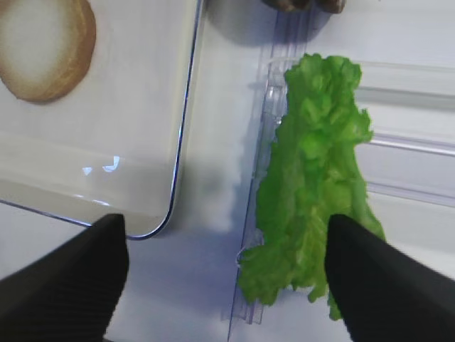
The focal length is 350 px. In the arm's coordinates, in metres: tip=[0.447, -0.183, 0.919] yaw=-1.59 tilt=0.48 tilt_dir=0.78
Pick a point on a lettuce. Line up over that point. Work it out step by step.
Lettuce: pixel (318, 114)
Going straight down, the gripper lands at: (285, 191)
Offset right in the image ≈ 0.028 m
Offset up in the image ≈ 0.043 m
Image right, in the arm's axes = (cos(yaw), sin(yaw)) = (cos(-1.59), sin(-1.59)) = (-0.019, -1.000)
Image up, in the arm's axes = (-sin(yaw), cos(yaw)) = (1.000, -0.019)
Move = offset right × image right + offset up × image up = 0.028 × (-0.019, -1.000) + 0.043 × (1.000, -0.019) = (0.042, -0.029) m
Target = tip + move = (0.447, -0.183) + (0.042, -0.029) = (0.489, -0.212) m
Distance to move = √(0.042² + (-0.029)²) = 0.051 m
Lined up to begin with (within 0.02 m)? 0.051 ≥ 0.02, so no
